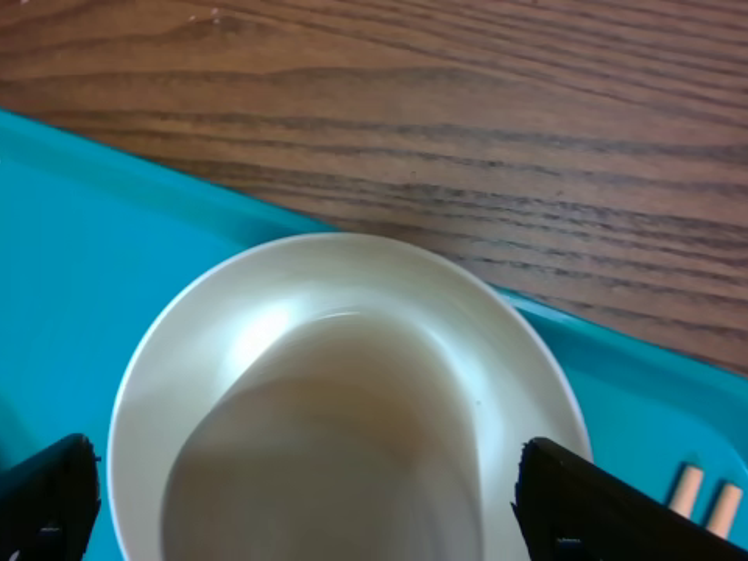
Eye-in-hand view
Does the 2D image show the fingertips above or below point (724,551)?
above
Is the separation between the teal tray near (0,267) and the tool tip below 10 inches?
yes
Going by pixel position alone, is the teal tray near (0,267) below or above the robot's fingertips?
above
